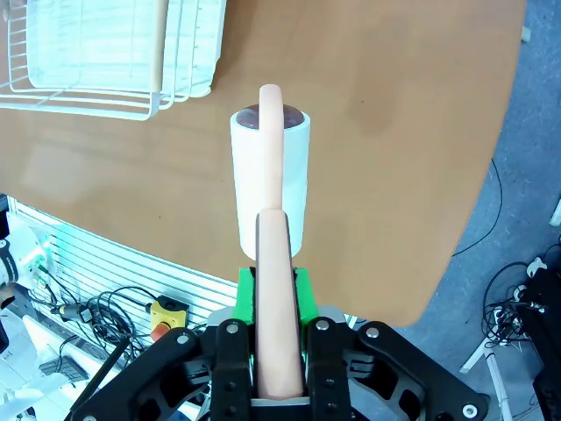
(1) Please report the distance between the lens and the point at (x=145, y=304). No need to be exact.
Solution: about 75 cm
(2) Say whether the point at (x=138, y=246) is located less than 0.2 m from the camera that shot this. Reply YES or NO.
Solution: NO
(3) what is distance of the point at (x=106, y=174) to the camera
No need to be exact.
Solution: about 51 cm
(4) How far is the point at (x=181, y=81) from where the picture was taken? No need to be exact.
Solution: about 39 cm
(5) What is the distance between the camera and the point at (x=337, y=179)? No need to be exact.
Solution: about 42 cm
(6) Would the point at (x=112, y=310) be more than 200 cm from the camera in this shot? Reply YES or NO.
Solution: NO
